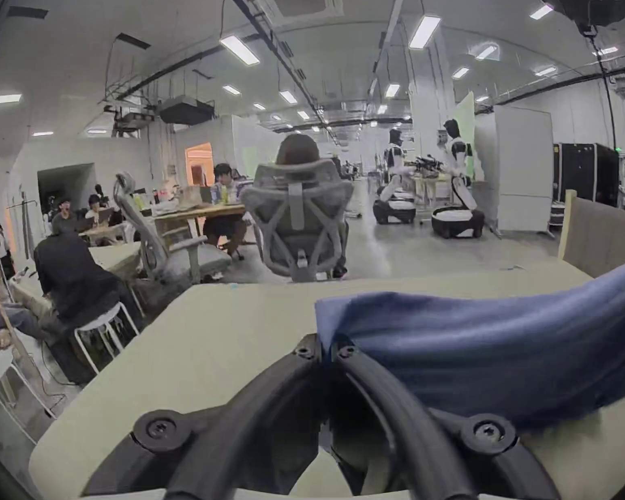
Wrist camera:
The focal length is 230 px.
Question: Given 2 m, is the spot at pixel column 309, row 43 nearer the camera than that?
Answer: No.

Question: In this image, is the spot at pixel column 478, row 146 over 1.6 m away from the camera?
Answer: Yes.

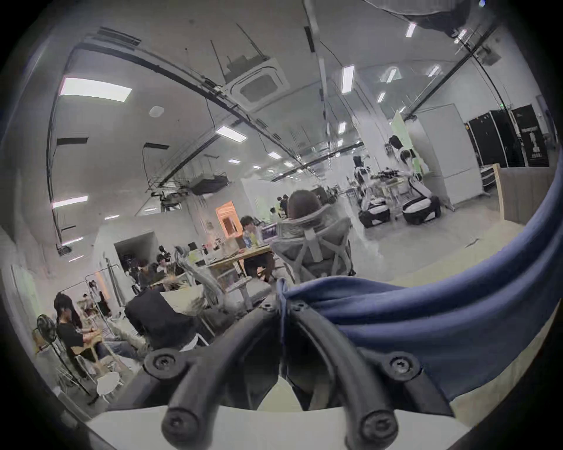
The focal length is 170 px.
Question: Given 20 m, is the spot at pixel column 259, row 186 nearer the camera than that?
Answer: Yes.

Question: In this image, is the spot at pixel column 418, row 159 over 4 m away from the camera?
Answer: No.

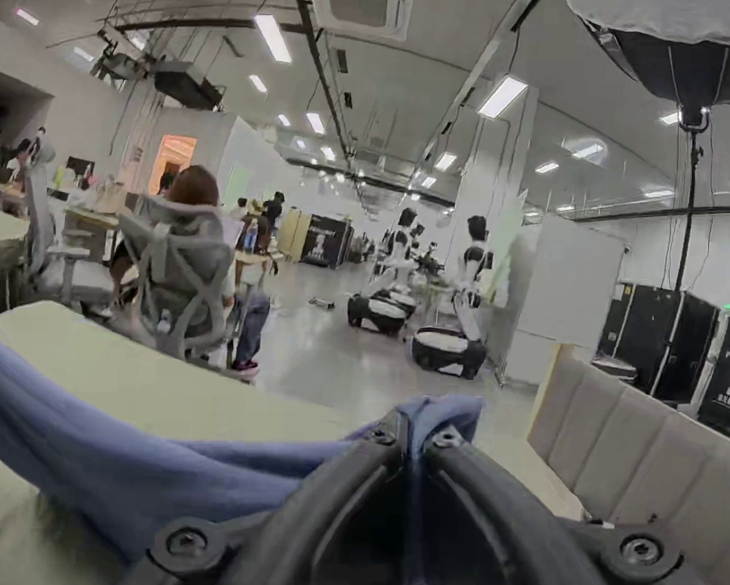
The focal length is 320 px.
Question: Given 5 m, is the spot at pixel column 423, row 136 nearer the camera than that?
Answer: No.

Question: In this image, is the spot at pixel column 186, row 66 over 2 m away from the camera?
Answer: Yes.

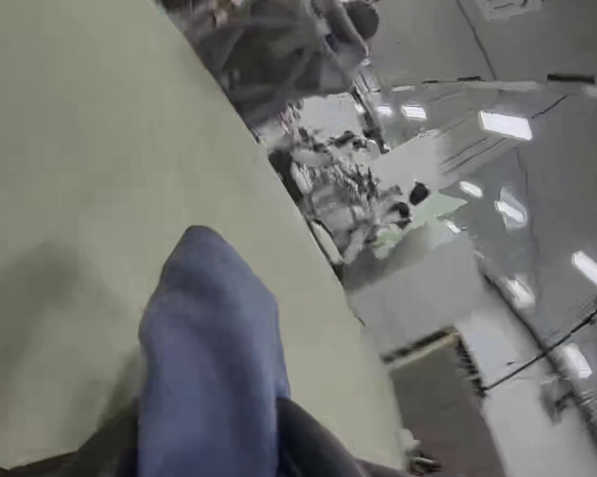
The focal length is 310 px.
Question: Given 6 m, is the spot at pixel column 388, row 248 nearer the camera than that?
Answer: Yes.

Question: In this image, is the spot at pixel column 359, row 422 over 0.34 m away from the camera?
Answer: Yes.

